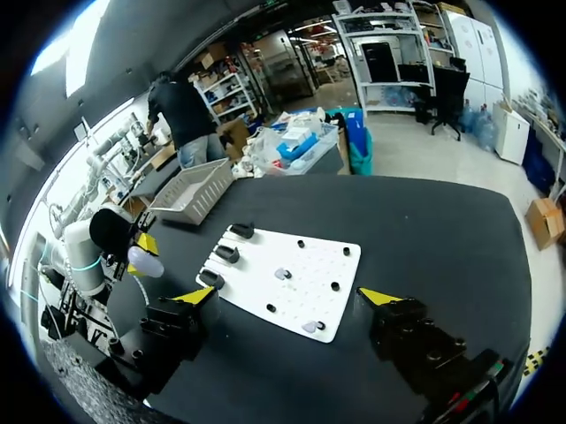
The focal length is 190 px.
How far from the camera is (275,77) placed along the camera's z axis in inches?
151.41

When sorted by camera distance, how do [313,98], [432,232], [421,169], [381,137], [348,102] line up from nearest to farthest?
[432,232] < [421,169] < [381,137] < [348,102] < [313,98]

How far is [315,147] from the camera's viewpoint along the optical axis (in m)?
0.692

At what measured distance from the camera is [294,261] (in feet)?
1.005

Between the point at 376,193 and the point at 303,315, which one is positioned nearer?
the point at 303,315

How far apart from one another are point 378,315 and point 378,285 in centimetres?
19.4

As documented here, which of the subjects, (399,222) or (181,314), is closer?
(181,314)

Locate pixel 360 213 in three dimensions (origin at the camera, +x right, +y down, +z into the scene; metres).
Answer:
(0.139, -0.016, 0.334)

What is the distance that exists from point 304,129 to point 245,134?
2412mm

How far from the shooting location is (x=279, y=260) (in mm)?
319

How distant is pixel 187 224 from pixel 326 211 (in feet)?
1.431

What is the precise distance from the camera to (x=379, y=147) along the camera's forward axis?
178.5cm

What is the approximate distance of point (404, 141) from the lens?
171.4cm

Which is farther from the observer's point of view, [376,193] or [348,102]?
[348,102]

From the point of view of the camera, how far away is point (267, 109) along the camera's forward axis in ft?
10.626

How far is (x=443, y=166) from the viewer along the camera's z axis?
127.1cm

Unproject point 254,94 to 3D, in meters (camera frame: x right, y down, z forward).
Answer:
(-0.604, -2.370, 2.831)

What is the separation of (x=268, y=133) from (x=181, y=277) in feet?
3.202

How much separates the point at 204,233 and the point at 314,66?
563.0 centimetres

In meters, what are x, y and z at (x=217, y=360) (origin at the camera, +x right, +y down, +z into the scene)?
(-0.115, 0.230, 0.229)

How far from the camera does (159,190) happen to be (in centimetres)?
109.5

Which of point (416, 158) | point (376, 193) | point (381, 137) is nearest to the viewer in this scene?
point (376, 193)

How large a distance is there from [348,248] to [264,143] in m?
0.981
